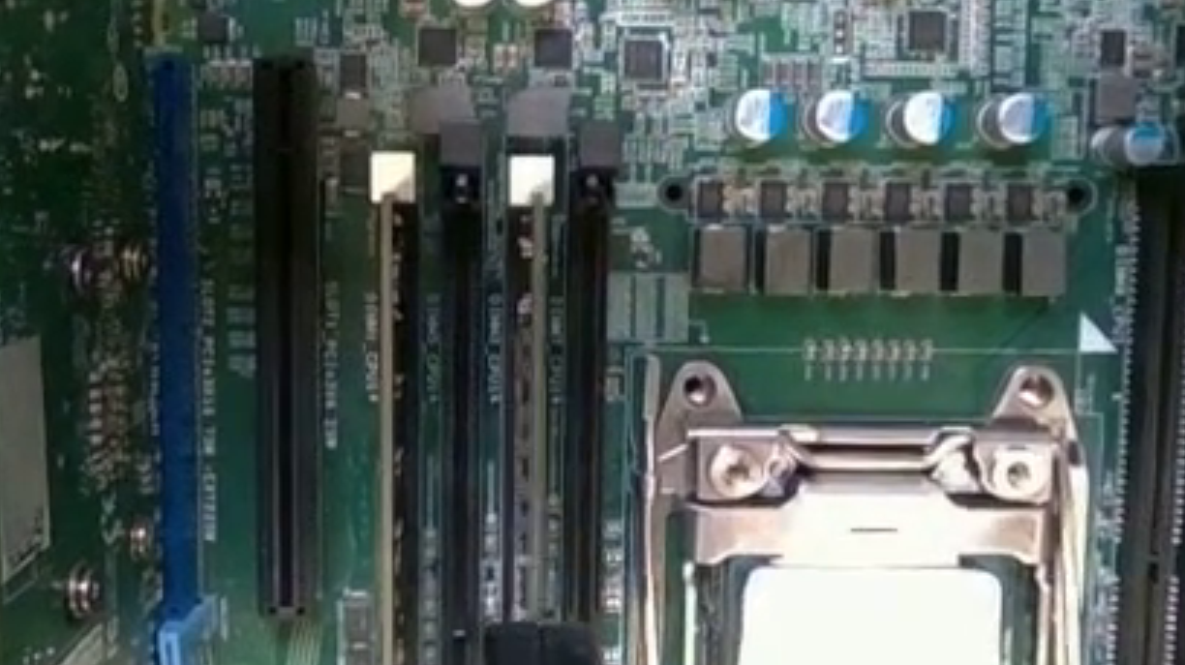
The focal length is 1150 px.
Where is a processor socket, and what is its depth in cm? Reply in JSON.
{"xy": [864, 590], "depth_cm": 18.6}
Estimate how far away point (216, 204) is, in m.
0.188
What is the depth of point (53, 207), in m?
0.137
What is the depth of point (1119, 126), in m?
0.185
